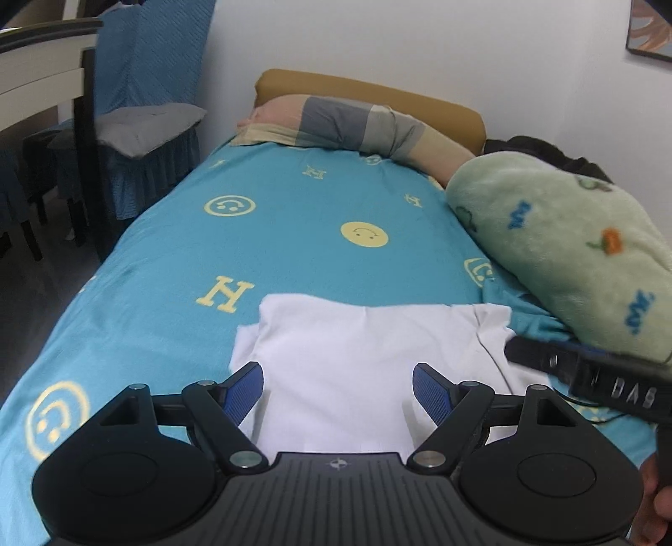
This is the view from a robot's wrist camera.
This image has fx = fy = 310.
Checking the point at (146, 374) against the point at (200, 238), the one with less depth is the point at (146, 374).
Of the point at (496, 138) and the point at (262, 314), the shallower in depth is the point at (262, 314).
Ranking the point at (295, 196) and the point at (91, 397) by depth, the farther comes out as the point at (295, 196).
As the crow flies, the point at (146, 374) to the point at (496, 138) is 53.1 in.
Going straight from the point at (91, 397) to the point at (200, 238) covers 9.2 in.
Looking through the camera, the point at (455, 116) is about 37.1 in away.
